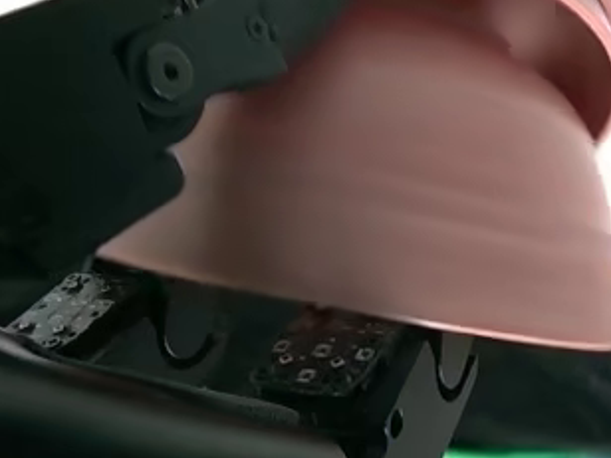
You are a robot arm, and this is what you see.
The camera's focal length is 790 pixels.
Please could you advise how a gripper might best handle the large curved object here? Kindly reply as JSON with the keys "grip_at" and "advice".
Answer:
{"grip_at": "rim", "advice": "Close gently on the edge and keep it steady while lifting."}
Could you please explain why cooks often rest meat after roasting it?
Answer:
Resting helps the meat keep more of its juices when it is cut.
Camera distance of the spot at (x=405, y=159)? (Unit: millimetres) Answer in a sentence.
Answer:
The z-distance from the camera to the spot at (x=405, y=159) is 126 millimetres.
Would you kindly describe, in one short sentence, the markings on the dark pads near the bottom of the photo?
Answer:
The pads have a scattering of small, pale, diamond-like outlines on a dark surface.
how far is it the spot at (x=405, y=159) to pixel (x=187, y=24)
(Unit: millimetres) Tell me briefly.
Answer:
From the spot at (x=405, y=159) to pixel (x=187, y=24) it is 44 millimetres.
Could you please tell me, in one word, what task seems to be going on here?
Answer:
Grasping
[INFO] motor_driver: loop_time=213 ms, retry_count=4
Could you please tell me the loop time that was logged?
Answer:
It was 213 ms.
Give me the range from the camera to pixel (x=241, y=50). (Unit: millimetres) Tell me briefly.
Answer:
The depth of pixel (x=241, y=50) is 105 millimetres.
